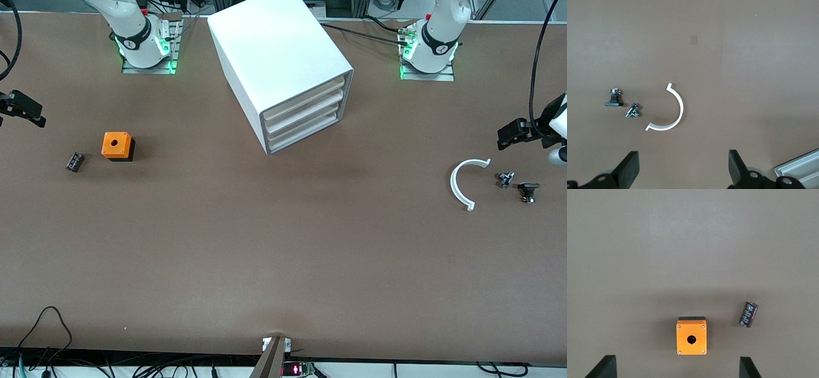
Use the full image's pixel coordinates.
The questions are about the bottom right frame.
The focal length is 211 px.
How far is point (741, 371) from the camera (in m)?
0.143
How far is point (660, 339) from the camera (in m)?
0.567
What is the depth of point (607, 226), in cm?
52.3
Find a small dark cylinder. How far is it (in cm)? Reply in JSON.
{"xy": [748, 314], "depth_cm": 52.4}
